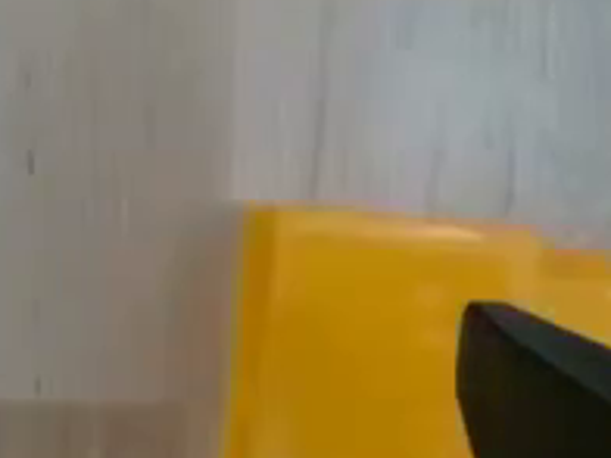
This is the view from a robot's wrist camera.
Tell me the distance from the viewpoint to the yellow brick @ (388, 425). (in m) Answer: That's 0.151 metres.
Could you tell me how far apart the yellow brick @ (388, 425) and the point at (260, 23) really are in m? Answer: ~0.070 metres
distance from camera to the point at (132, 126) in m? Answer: 0.170 metres from the camera.
